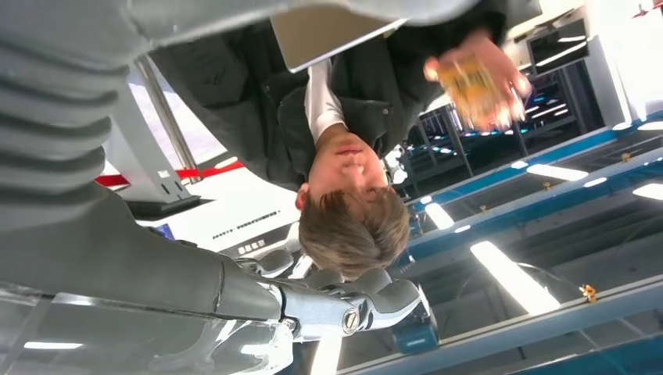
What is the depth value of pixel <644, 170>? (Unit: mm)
3414 millimeters
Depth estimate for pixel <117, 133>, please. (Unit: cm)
119.7 centimeters
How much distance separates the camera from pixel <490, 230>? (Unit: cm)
374.2 centimeters
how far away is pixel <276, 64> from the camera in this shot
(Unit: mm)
572 millimeters
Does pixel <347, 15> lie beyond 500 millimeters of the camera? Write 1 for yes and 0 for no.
0
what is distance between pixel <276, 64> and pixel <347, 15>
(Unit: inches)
13.8 inches
